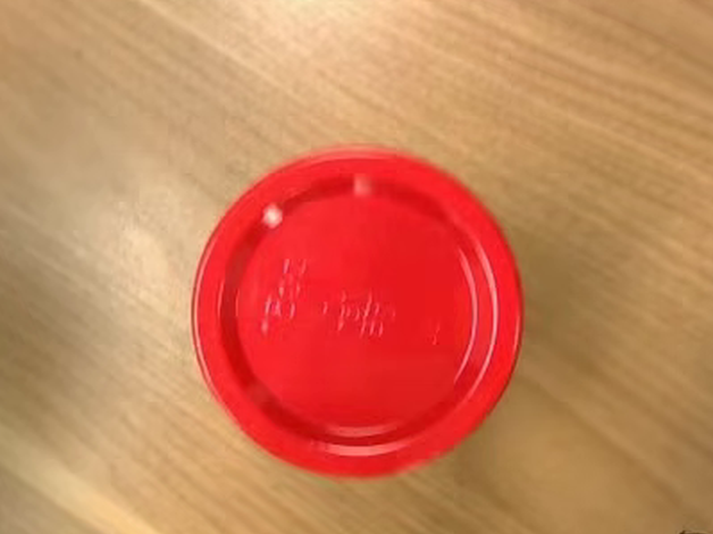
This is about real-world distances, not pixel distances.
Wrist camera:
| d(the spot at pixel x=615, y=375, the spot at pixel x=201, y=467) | 14.7 cm |
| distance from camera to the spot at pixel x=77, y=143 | 24.8 cm |
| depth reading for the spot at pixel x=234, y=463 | 24.0 cm |
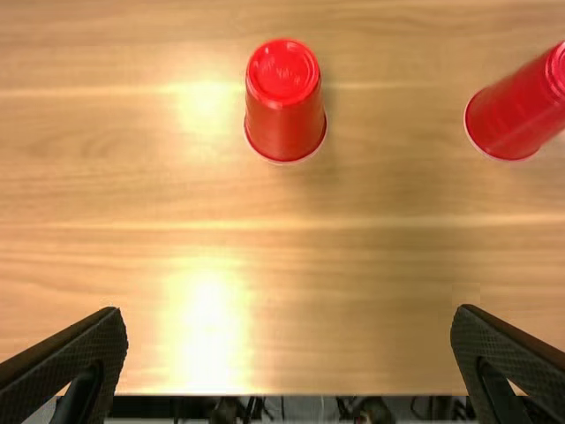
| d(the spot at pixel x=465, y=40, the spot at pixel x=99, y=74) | 44.5 cm |
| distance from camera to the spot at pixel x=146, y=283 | 37.7 cm |
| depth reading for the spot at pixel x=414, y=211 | 38.5 cm |
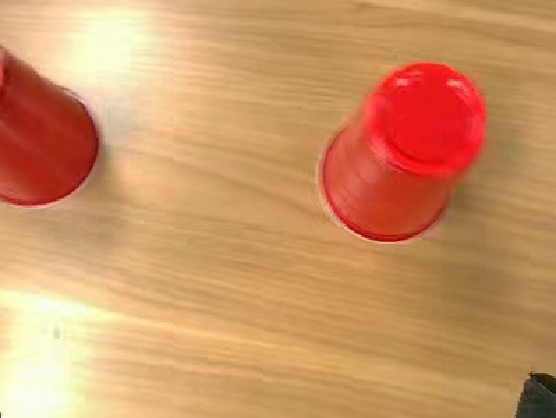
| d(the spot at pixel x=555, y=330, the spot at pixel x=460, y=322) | 6.3 cm |
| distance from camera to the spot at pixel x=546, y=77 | 40.5 cm |
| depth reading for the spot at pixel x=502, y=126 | 39.8 cm |
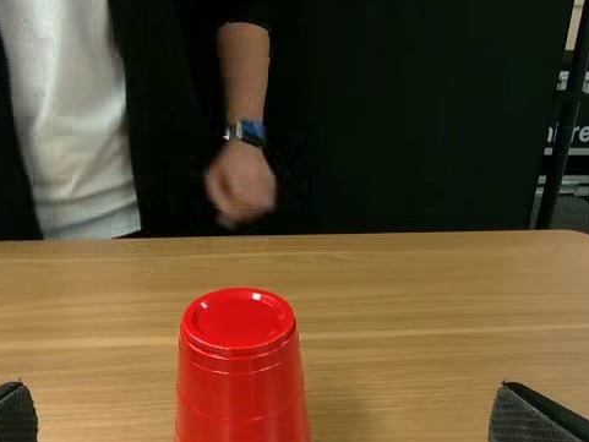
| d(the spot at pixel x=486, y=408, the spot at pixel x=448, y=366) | 4.9 cm |
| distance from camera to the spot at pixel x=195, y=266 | 55.8 cm |
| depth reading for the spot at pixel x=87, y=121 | 60.1 cm |
